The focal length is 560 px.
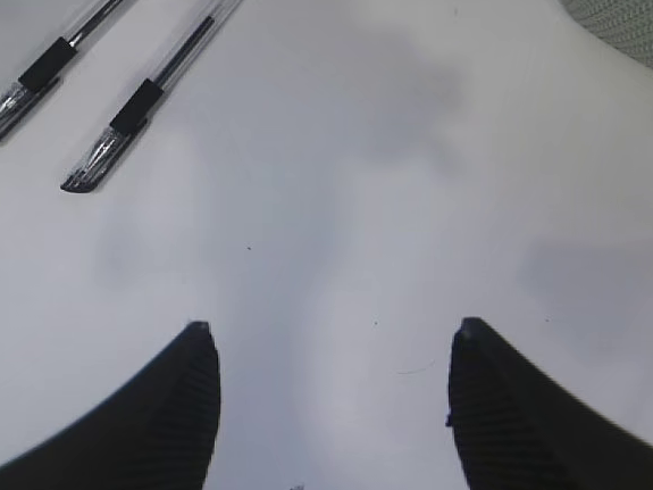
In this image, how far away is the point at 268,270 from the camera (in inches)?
11.37

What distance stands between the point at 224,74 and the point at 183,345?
0.682ft

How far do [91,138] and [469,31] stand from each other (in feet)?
0.658

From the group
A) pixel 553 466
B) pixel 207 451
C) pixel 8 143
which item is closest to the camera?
pixel 553 466

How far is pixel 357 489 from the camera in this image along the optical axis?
0.974 ft

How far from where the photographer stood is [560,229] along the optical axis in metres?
0.293

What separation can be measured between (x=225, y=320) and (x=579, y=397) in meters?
0.191

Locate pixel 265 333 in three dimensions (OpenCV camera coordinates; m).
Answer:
(-0.032, 0.046, 0.291)

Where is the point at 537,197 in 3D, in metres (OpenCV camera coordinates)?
(0.111, -0.025, 0.292)

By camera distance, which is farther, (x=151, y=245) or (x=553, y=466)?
(x=151, y=245)

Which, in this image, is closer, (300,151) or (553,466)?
(553,466)

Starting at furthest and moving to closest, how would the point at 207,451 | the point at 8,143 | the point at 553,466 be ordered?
the point at 8,143
the point at 207,451
the point at 553,466

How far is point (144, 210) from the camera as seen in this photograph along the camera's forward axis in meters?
0.285

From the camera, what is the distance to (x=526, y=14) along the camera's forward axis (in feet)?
0.937

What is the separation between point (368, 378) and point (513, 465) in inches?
8.35

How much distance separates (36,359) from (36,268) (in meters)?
0.046

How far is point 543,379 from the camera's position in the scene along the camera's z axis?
0.092 metres

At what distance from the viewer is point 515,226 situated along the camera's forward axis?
0.958 ft

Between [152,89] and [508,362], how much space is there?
9.23 inches

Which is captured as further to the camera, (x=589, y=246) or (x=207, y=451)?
(x=589, y=246)

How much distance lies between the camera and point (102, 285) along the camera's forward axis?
0.286 m

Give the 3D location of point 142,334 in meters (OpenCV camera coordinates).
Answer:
(-0.093, 0.045, 0.288)

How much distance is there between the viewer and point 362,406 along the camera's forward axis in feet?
0.967
